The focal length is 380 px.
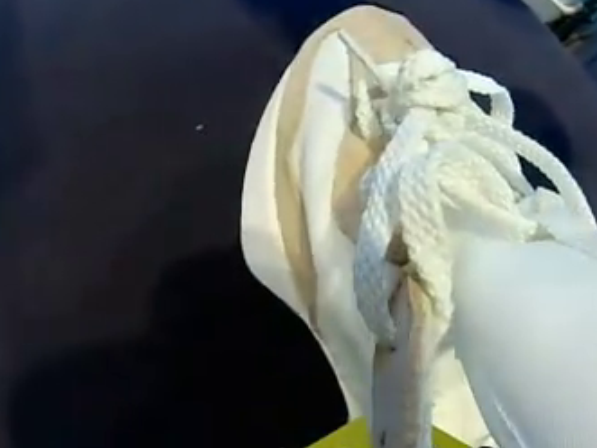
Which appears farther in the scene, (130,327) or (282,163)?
(130,327)

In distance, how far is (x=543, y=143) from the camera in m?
0.270

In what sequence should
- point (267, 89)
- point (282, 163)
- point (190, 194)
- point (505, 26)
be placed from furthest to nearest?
point (505, 26) > point (267, 89) > point (190, 194) > point (282, 163)

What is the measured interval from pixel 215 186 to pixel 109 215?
68 mm

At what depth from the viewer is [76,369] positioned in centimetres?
18.0

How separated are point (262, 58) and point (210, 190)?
0.105 metres

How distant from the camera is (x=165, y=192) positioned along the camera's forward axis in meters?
0.217

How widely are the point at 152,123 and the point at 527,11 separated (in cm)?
40.6

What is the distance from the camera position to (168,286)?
201mm

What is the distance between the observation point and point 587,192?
0.262 metres

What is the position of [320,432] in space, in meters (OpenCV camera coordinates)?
(0.007, 0.111, 0.184)

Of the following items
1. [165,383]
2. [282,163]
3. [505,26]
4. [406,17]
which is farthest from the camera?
[505,26]

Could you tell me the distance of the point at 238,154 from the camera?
23.0 centimetres

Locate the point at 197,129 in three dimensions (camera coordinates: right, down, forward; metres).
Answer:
(-0.066, -0.060, 0.232)

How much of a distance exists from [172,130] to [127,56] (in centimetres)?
8.3

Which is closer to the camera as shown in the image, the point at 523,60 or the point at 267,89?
the point at 267,89

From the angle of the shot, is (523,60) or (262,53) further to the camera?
(523,60)

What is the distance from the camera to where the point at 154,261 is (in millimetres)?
205

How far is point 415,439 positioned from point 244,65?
0.251 metres

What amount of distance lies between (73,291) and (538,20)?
0.502 meters

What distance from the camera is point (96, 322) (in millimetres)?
190

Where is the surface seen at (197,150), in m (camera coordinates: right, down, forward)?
(-0.063, -0.045, 0.228)

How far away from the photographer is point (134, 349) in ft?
0.618
